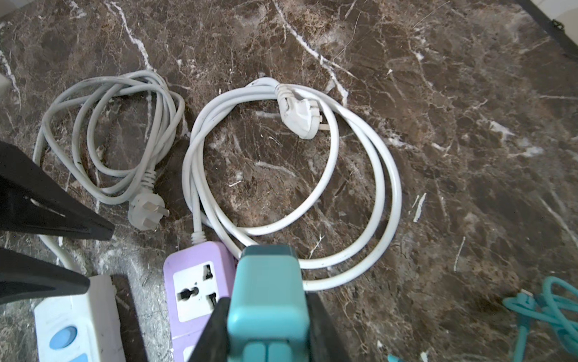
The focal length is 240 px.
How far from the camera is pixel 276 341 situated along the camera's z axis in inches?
2.90

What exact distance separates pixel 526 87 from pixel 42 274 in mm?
392

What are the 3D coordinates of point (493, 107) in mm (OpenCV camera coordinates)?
(186, -63, 236)

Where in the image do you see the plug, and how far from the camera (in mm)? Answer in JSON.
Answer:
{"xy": [269, 292], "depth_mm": 82}

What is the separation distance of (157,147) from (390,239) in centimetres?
22.3

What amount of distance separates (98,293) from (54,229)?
0.071 metres

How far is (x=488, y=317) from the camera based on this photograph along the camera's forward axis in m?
0.196

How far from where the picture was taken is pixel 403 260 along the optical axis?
208 mm

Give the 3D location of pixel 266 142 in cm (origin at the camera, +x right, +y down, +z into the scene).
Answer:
(-2.4, -3.6, 24.3)

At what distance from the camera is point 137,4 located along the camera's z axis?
309 millimetres

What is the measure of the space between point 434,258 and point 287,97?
0.572ft

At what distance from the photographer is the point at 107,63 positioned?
28.7 cm

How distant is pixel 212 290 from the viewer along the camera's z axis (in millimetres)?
182

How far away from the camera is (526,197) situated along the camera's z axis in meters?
0.215

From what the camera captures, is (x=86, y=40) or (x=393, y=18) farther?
(x=86, y=40)

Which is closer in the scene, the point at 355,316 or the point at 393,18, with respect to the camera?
the point at 355,316

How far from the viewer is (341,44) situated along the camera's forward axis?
0.266 metres

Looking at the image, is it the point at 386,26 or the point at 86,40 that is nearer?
the point at 386,26
